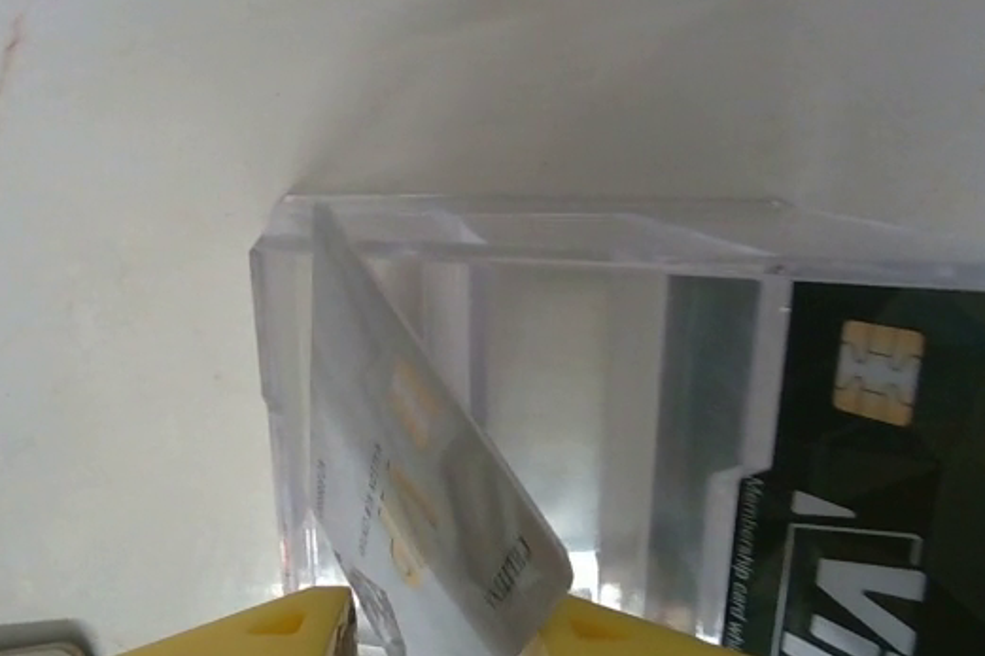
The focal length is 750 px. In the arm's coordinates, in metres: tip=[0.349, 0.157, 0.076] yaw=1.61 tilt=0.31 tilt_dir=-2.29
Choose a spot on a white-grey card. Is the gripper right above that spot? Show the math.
White-grey card: pixel (413, 469)
Spot straight below the gripper: (438, 623)
Gap right in the image: about -0.005 m
Gap up in the image: about 0.018 m
Image right, in the arm's axes = (cos(yaw), sin(yaw)) = (cos(1.61), sin(1.61)) = (-0.039, 0.999)
Image up, in the arm's axes = (-sin(yaw), cos(yaw)) = (-0.999, -0.039)
Move = gap right * image right + gap up * image up = -0.005 * (-0.039, 0.999) + 0.018 * (-0.999, -0.039) = (-0.018, -0.006) m
Target = tip + move = (0.349, 0.157) + (-0.018, -0.006) = (0.331, 0.151) m
Length of the move = sqrt((-0.018)^2 + (-0.006)^2) = 0.019 m
Lined up (within 0.02 m)? 0.019 < 0.02, so yes
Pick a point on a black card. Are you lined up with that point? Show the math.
Black card: pixel (885, 526)
Spot straight below the gripper: (438, 623)
Gap right in the image: about 0.050 m
Gap up in the image: about 0.017 m
Image right, in the arm's axes = (cos(yaw), sin(yaw)) = (cos(1.61), sin(1.61)) = (-0.039, 0.999)
Image up, in the arm's axes = (-sin(yaw), cos(yaw)) = (-0.999, -0.039)
Move = gap right * image right + gap up * image up = 0.050 * (-0.039, 0.999) + 0.017 * (-0.999, -0.039) = (-0.019, 0.049) m
Target = tip + move = (0.349, 0.157) + (-0.019, 0.049) = (0.330, 0.206) m
Length of the move = sqrt((-0.019)^2 + 0.049^2) = 0.053 m
Lined up (within 0.02 m)? 0.053 >= 0.02, so no
